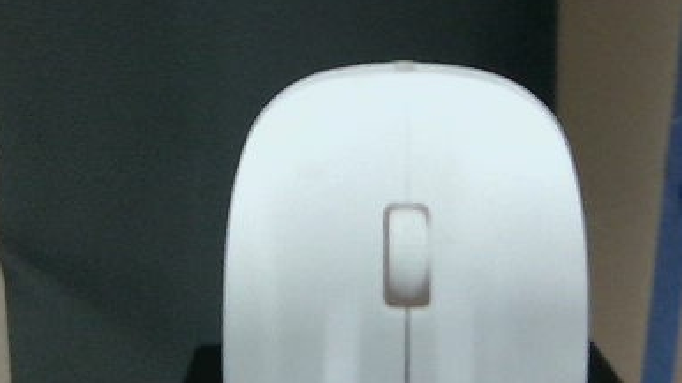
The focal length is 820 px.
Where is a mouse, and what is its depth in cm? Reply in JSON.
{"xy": [405, 277], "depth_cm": 12.8}
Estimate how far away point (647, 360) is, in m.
0.248
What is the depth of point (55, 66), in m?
0.235
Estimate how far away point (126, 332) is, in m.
0.246
